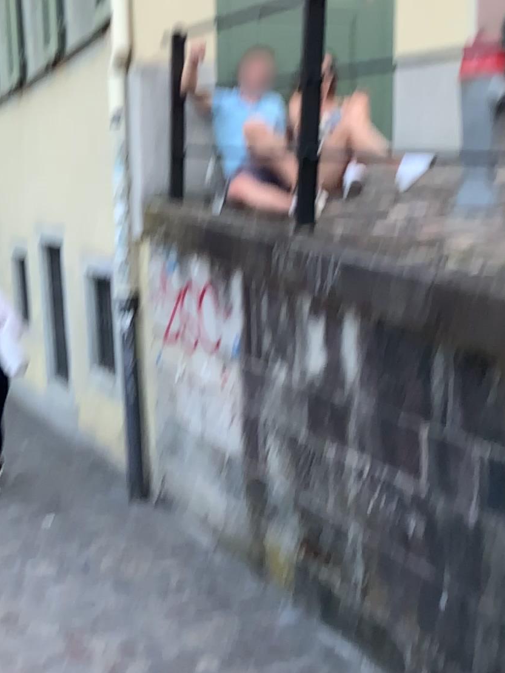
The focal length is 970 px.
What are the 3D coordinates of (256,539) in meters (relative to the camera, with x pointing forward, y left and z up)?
(4.49, -0.02, -0.95)

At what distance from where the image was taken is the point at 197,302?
498 cm

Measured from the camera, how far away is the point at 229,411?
4702 millimetres

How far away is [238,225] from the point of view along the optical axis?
14.3 feet

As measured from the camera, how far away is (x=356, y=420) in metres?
3.53

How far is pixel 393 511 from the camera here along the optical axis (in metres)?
3.33

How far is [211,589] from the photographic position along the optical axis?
15.0 feet

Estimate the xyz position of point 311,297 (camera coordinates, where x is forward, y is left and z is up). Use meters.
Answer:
(3.69, -0.22, 0.14)

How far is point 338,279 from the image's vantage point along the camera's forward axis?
3.44 metres

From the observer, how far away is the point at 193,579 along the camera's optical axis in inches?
185

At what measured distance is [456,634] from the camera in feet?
9.85
